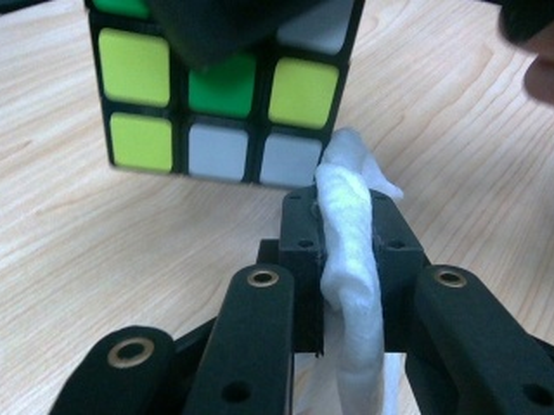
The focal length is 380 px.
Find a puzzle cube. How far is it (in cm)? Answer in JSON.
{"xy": [229, 121], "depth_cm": 9.0}
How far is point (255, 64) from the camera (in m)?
0.082
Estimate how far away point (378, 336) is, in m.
0.076
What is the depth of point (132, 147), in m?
0.093
